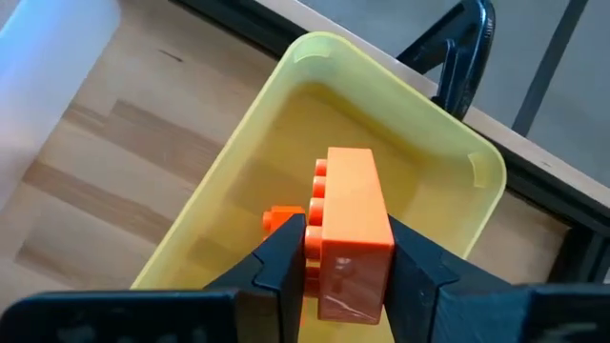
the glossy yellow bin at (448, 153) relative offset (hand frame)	Right 0.071 metres, up 0.002 metres, forward 0.080 metres.
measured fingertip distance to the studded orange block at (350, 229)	0.026 metres.
